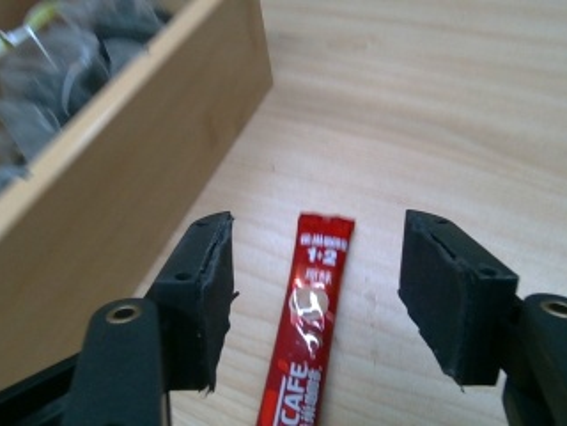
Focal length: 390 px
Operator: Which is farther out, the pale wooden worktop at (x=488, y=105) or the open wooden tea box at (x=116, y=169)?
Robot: pale wooden worktop
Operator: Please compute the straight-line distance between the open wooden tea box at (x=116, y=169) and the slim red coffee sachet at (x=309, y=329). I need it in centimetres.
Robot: 9.8
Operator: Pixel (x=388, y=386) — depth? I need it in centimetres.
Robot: 14.6
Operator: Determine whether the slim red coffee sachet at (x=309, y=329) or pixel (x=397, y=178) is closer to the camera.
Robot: slim red coffee sachet at (x=309, y=329)
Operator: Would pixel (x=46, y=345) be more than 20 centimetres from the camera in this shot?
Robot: No.
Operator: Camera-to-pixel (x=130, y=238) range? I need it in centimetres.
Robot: 16.7
